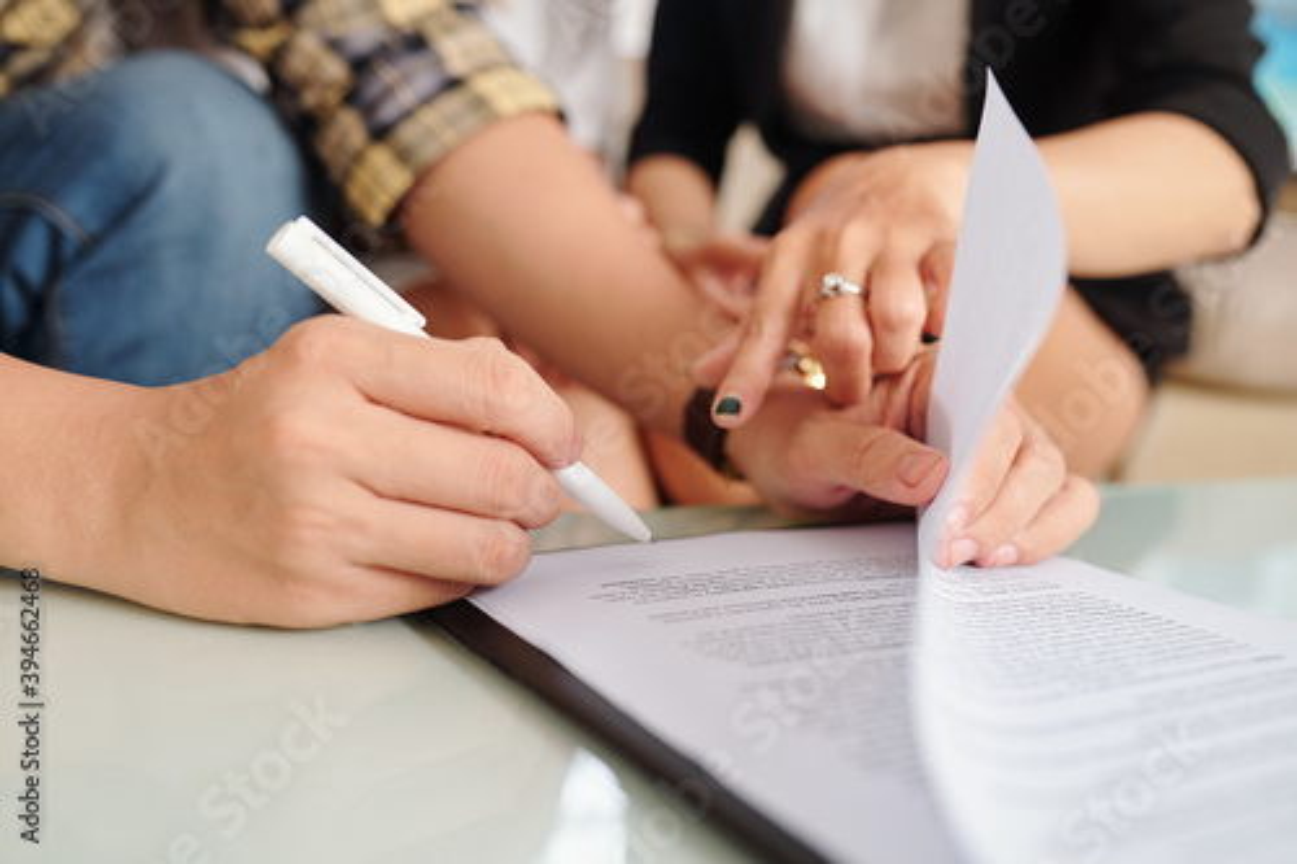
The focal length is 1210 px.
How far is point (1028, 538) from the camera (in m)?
0.382
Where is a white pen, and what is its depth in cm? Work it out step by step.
Position in the image: (400, 315)
Edge pixels: (276, 232), (649, 538)
Span in the image = sqrt((649 - 276)^2 + (538 - 232)^2) = 482 px
True span: about 13.0 cm
Distance = focal length * true span / span in the image = 1210 * 13.0 / 482 = 32.6 cm
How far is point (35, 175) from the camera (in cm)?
46.9
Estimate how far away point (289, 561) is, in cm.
31.0
